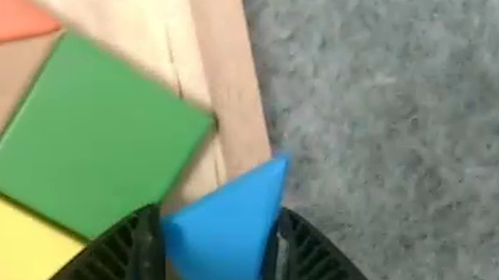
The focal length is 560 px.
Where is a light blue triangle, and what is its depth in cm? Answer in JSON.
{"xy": [226, 245], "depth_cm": 12.2}
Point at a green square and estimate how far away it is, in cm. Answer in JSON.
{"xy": [96, 134], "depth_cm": 14.0}
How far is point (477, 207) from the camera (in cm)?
17.3
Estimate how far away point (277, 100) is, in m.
0.156
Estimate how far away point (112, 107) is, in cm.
14.0
